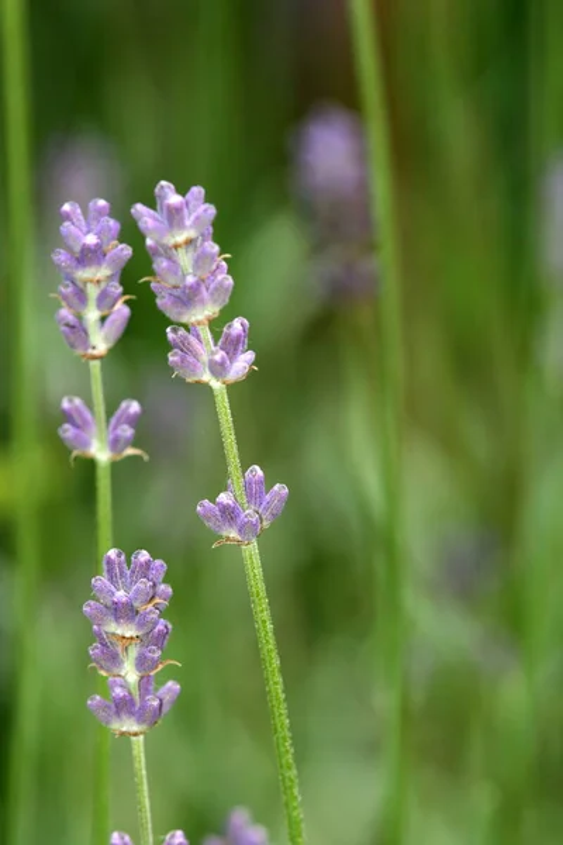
Query: Estimate the distance between the camera and the lavender flower spike located at [131, 642].
Result: 12.2 inches.
Query: Find the distance between point [232, 369] and the camera.
Result: 12.2 inches.
Query: how far away is point [228, 357] from the camera in this shot
Result: 12.3 inches.
Query: Find the distance between point [254, 517] and the camera.
Result: 12.1 inches.
Query: distance camera point [200, 272]
Result: 12.3 inches.
